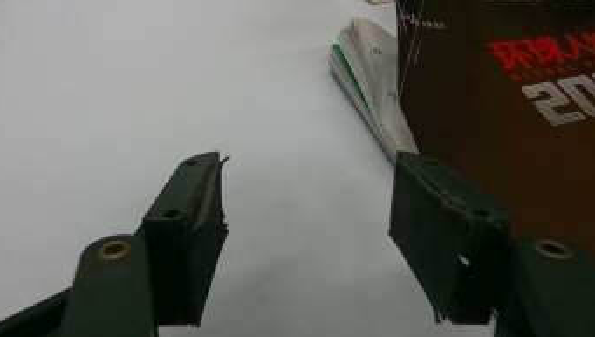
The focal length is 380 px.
**I want to know how far point x=110, y=35 is from the camera.
A) 8.1 centimetres
B) 13.4 centimetres
C) 4.9 centimetres
D) 22.0 centimetres**
D

**quick check: point x=424, y=109 or point x=391, y=229 closer to cam?
A) point x=391, y=229
B) point x=424, y=109**
A

**depth of point x=68, y=2
A) 131.1 centimetres
B) 24.8 centimetres
C) 43.2 centimetres
D) 75.3 centimetres**
B

